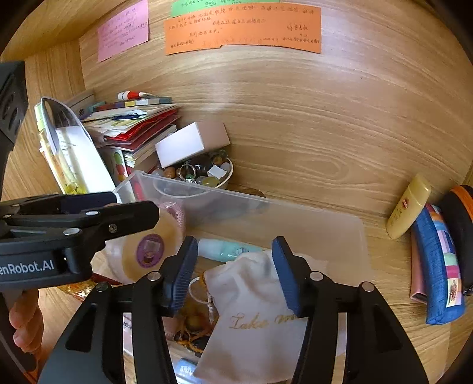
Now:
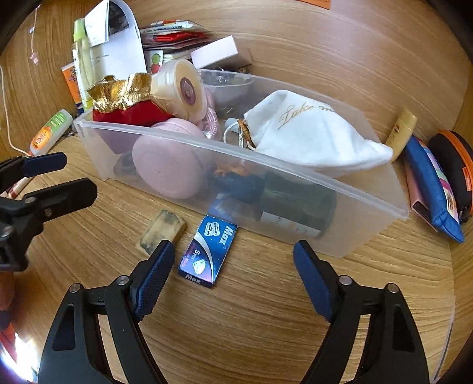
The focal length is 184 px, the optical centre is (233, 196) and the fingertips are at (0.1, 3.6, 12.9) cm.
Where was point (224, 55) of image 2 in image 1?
[191, 151]
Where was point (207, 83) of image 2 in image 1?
[174, 193]
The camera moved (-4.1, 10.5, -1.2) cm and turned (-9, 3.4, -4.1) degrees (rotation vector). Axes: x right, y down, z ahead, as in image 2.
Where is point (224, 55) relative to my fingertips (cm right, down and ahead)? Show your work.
In image 1: (191, 151)
Lens distortion: too large to triangulate
Depth by eye: about 18.9 cm
Right of the camera: about -1.3 cm
Down from the camera: about -18.7 cm
From the fingertips = (right, down, depth) - fingertips = (-1.3, -18.7, 18.9) - (0.1, 3.6, 12.9) = (-1.4, -22.3, 6.0) cm
If I closed now, would that point be between the fingertips? no
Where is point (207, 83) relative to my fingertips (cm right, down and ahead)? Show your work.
In image 1: (174, 193)
Lens distortion: too large to triangulate
Depth by eye: about 19.9 cm
Right of the camera: about -3.3 cm
Down from the camera: about -14.4 cm
From the fingertips = (right, down, depth) - fingertips = (-3.3, -14.4, 19.9) - (0.1, 3.6, 12.9) = (-3.4, -18.0, 7.0) cm
If I closed now, would that point be between the fingertips? no
